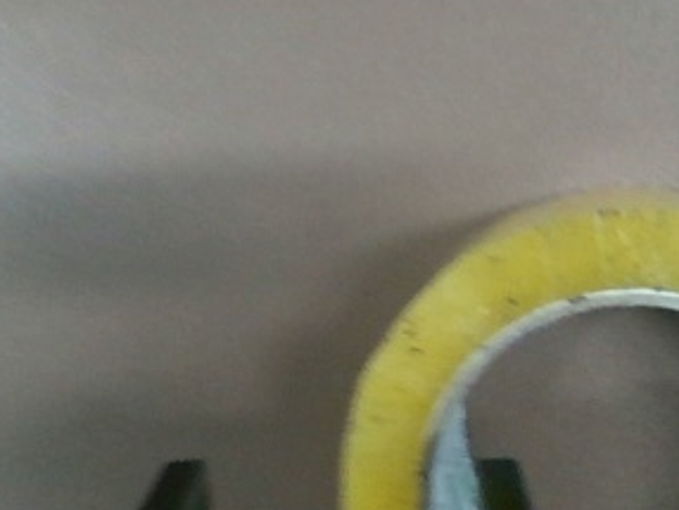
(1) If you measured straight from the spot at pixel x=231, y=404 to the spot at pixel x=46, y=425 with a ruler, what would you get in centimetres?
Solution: About 4.9cm
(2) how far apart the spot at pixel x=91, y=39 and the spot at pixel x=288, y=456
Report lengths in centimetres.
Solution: About 11.1cm
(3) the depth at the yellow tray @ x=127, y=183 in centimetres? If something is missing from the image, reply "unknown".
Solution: unknown
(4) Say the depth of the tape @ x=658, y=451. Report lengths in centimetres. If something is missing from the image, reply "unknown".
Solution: About 20.4cm
